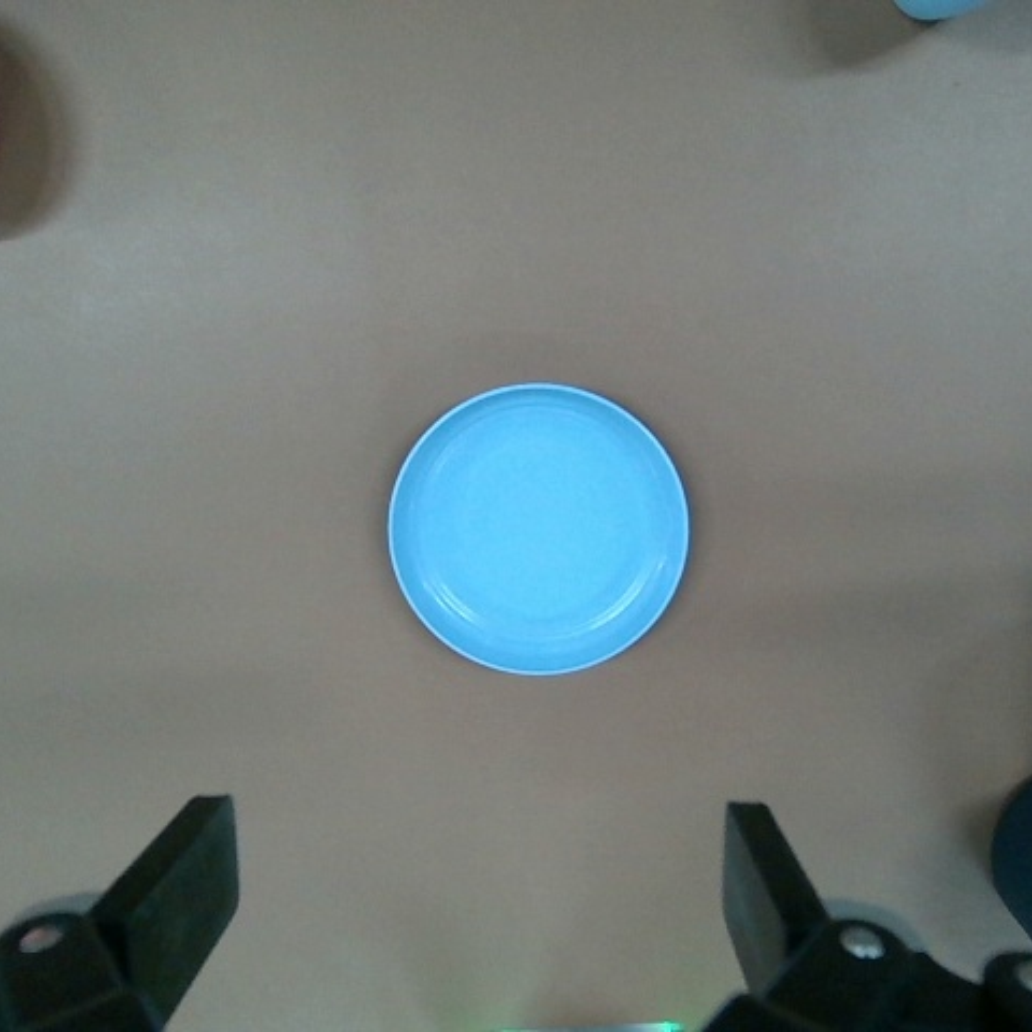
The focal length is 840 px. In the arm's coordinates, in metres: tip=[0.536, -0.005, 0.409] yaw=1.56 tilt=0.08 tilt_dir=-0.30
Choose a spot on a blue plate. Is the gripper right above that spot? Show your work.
Blue plate: at (540, 521)
Spot straight below the gripper: (534, 491)
Gap right in the picture ≈ 0.004 m
Gap up in the picture ≈ -0.021 m
Picture right, in the arm's axes = (cos(yaw), sin(yaw)) = (cos(1.56), sin(1.56)) = (0.011, 1.000)
Picture up, in the arm's axes = (-sin(yaw), cos(yaw)) = (-1.000, 0.011)
Move = gap right × picture right + gap up × picture up = 0.004 × (0.011, 1.000) + (-0.021) × (-1.000, 0.011) = (0.021, 0.004) m
Goal = tip + move = (0.536, -0.005) + (0.021, 0.004) = (0.557, -0.001) m
Length of the move = √(0.021² + 0.004²) = 0.021 m
Lined up (within 0.02 m)? 0.021 ≥ 0.02, so no
